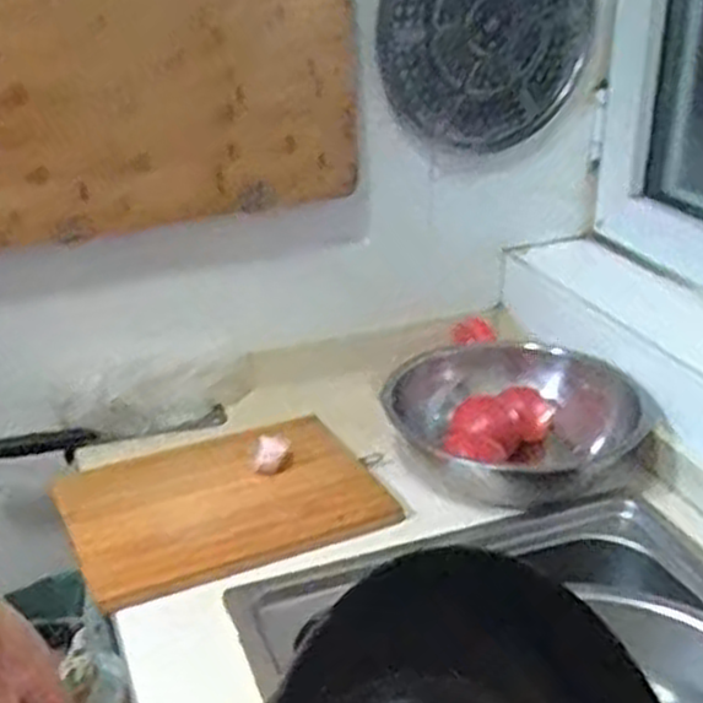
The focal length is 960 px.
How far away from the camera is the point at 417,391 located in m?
1.115

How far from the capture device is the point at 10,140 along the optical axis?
100.6 cm

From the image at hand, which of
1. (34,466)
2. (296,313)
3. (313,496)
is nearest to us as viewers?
(313,496)

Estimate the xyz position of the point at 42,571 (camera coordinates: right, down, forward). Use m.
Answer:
(-0.379, 0.269, 1.184)

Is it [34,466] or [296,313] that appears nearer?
[34,466]

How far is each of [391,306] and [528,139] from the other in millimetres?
287

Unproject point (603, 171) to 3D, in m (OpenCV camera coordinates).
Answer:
(0.345, -0.247, 1.318)

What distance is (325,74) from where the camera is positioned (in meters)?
1.103

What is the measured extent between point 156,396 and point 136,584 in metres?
0.321

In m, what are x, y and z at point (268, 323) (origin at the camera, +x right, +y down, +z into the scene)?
(-0.110, -0.037, 1.265)

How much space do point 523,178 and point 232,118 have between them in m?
0.433

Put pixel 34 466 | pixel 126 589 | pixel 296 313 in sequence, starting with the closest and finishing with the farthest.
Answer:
pixel 126 589
pixel 34 466
pixel 296 313

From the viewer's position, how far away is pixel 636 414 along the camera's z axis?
1.006 m

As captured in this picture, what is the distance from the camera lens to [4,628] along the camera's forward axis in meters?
0.301

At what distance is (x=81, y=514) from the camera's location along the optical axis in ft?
3.215

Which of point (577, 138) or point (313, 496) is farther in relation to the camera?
point (577, 138)

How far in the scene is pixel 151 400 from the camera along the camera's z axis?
1.171 metres

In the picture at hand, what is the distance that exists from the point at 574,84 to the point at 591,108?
0.146 feet

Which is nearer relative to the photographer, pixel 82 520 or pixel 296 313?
pixel 82 520

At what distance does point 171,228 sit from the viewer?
1110 millimetres

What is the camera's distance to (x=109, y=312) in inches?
45.65

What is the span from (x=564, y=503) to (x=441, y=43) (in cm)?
56.7

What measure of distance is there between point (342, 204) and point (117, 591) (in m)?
0.536
